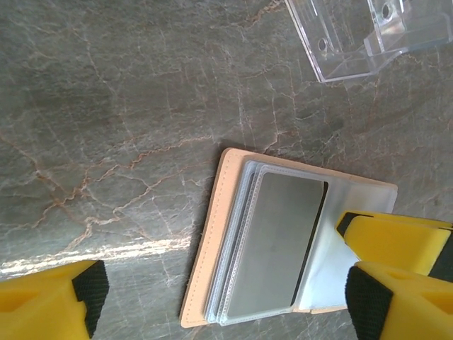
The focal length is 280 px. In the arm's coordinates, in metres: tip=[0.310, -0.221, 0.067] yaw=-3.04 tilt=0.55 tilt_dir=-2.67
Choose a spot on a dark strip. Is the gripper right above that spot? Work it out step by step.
Dark strip: at (326, 184)
Spot straight below the gripper: (172, 215)
Offset right in the picture ≈ 0.097 m
Offset up in the picture ≈ 0.002 m
Picture right, in the arm's axes = (cos(yaw), sin(yaw)) = (cos(-3.04), sin(-3.04)) = (-0.995, -0.101)
Picture up, in the arm's axes = (-sin(yaw), cos(yaw)) = (0.101, -0.995)
Move = offset right × picture right + offset up × picture up = 0.097 × (-0.995, -0.101) + 0.002 × (0.101, -0.995) = (-0.096, -0.012) m
New position = tip + move = (0.310, -0.221) + (-0.096, -0.012) = (0.214, -0.233) m
Distance to move = √((-0.096)² + (-0.012)²) = 0.097 m
Lined up (within 0.02 m)? 0.097 ≥ 0.02, so no
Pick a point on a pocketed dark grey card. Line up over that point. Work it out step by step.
Pocketed dark grey card: at (288, 205)
Spot straight below the gripper: (172, 215)
Offset right in the picture ≈ 0.067 m
Offset up in the picture ≈ -0.005 m (measured parallel to the ground, though from here the point appears above the landing spot)
Picture right, in the arm's axes = (cos(yaw), sin(yaw)) = (cos(-3.04), sin(-3.04)) = (-0.995, -0.101)
Picture up, in the arm's axes = (-sin(yaw), cos(yaw)) = (0.101, -0.995)
Move = offset right × picture right + offset up × picture up = 0.067 × (-0.995, -0.101) + (-0.005) × (0.101, -0.995) = (-0.067, -0.002) m
New position = tip + move = (0.310, -0.221) + (-0.067, -0.002) = (0.243, -0.223) m
Distance to move = √((-0.067)² + (-0.002)²) = 0.067 m
Lined up already (within 0.02 m)? 0.067 ≥ 0.02, so no
